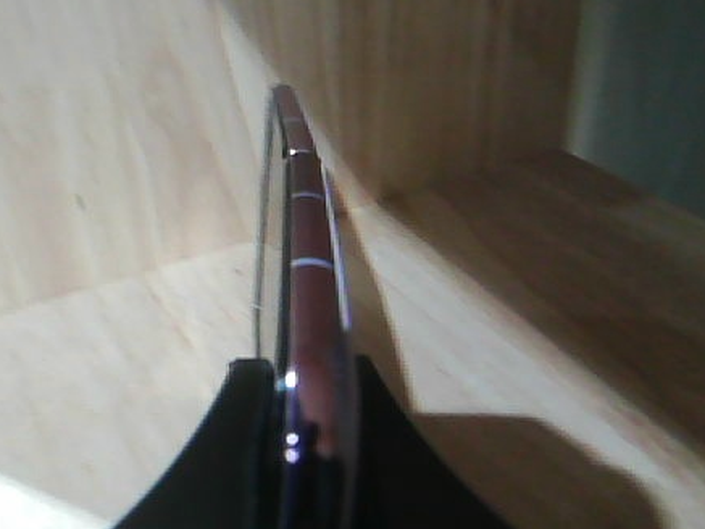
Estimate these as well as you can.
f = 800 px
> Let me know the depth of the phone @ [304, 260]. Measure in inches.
4.2 in
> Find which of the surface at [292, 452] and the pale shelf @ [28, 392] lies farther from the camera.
the pale shelf @ [28, 392]
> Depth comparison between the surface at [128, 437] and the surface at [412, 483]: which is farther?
the surface at [128, 437]
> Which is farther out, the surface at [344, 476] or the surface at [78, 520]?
the surface at [78, 520]
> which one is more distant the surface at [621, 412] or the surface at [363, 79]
the surface at [363, 79]
